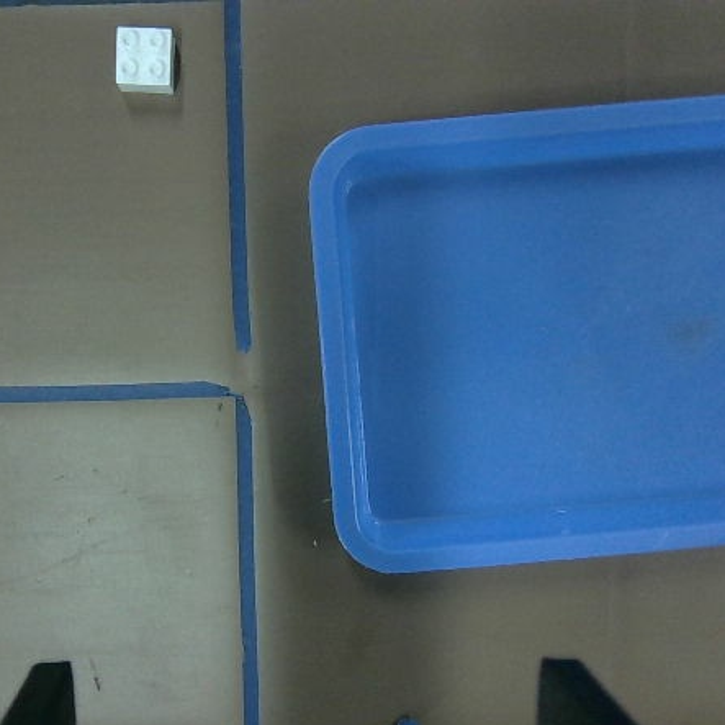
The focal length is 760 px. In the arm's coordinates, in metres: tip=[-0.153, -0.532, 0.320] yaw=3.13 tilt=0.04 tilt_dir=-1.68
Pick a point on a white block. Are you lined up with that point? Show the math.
White block: at (143, 48)
Spot straight below the gripper: (272, 449)
Gap right in the image: about -0.073 m
Gap up in the image: about 0.242 m
Image right, in the arm's axes = (cos(yaw), sin(yaw)) = (cos(3.13), sin(3.13)) = (-1.000, 0.012)
Image up, in the arm's axes = (-sin(yaw), cos(yaw)) = (-0.012, -1.000)
Move = gap right * image right + gap up * image up = -0.073 * (-1.000, 0.012) + 0.242 * (-0.012, -1.000) = (0.070, -0.243) m
Goal = tip + move = (-0.153, -0.532) + (0.070, -0.243) = (-0.083, -0.775) m
Distance to move = sqrt(0.070^2 + (-0.243)^2) = 0.253 m
Lined up (within 0.02 m)? 0.253 >= 0.02, so no
